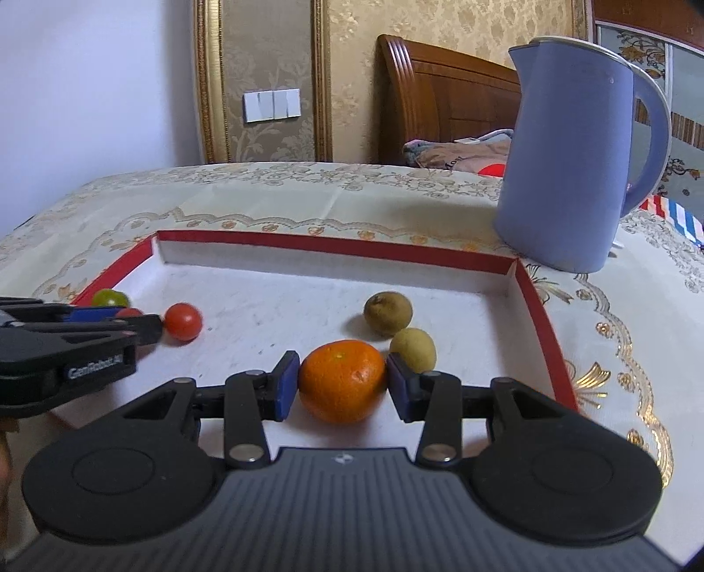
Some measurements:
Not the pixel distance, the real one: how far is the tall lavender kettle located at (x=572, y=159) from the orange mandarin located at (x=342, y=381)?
29.0 centimeters
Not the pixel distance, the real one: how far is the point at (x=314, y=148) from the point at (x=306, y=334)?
93.1 centimeters
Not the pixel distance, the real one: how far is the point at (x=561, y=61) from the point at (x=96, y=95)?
104.7 centimeters
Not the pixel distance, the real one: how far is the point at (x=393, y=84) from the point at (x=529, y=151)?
91.3 centimeters
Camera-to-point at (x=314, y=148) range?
101.5 centimeters
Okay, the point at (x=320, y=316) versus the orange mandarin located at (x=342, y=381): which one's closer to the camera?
the orange mandarin located at (x=342, y=381)
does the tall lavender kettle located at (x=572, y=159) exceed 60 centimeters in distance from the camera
nope
